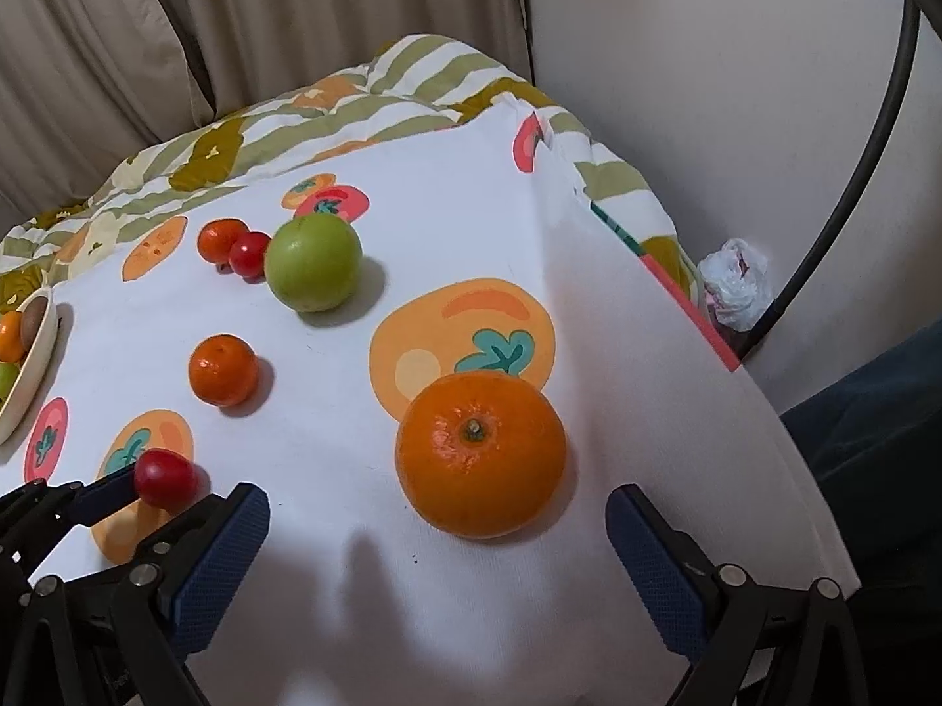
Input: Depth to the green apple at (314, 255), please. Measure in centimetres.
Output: 18.0 cm
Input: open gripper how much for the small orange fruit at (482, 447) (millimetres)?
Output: 55 mm
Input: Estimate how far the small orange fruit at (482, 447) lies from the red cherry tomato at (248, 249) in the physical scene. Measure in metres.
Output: 0.198 m
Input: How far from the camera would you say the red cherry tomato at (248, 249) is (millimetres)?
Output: 227 mm
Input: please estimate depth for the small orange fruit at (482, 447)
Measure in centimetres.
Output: 11.6 cm
